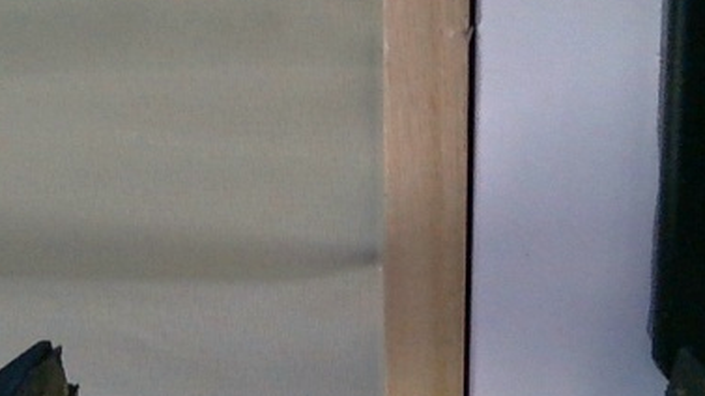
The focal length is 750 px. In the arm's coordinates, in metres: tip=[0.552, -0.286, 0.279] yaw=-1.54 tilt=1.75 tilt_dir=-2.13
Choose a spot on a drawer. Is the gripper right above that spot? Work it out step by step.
Drawer: at (565, 249)
Going straight down, the gripper lands at: (449, 360)
Offset right in the picture: about 0.001 m
Offset up in the picture: about -0.015 m, after correcting for the viewing angle (in raw pixels, the point is above the landing spot)
Picture right, in the arm's axes = (cos(yaw), sin(yaw)) = (cos(-1.54), sin(-1.54)) = (0.031, -1.000)
Picture up, in the arm's axes = (-sin(yaw), cos(yaw)) = (1.000, 0.031)
Move = offset right * picture right + offset up * picture up = 0.001 * (0.031, -1.000) + (-0.015) * (1.000, 0.031) = (-0.015, -0.001) m
Target = tip + move = (0.552, -0.286) + (-0.015, -0.001) = (0.537, -0.287) m
Length of the move = sqrt((-0.015)^2 + (-0.001)^2) = 0.015 m
Lined up (within 0.02 m)? 0.015 < 0.02, so yes
